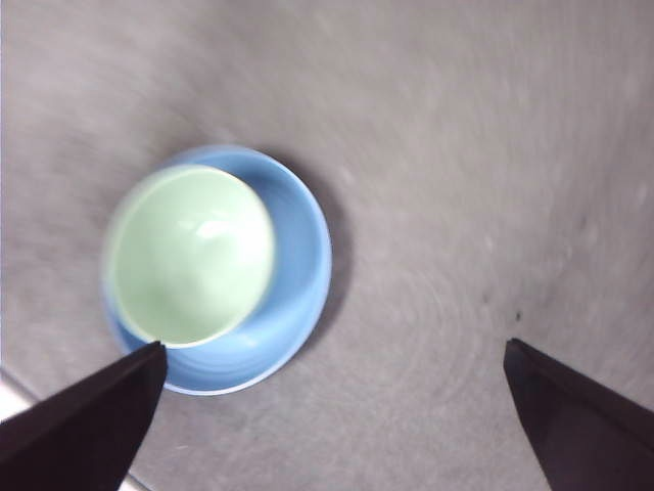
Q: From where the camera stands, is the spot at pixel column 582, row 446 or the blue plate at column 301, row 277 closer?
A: The spot at pixel column 582, row 446 is closest.
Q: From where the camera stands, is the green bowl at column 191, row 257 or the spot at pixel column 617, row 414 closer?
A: The spot at pixel column 617, row 414 is closest.
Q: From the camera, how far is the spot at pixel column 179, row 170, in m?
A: I'd estimate 0.364 meters.
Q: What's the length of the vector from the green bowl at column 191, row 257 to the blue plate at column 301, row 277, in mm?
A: It comes to 100 millimeters.
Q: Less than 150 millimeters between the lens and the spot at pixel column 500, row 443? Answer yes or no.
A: no
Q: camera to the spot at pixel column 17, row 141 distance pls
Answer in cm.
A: That's 49.8 centimeters.
